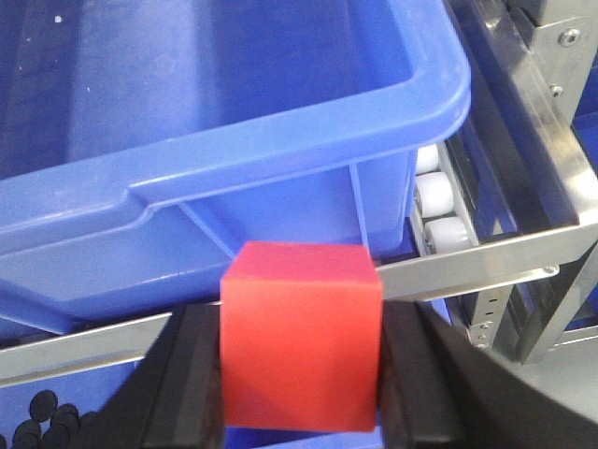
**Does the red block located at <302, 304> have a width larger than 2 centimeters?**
Yes

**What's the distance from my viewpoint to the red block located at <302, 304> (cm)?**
9.4 centimeters

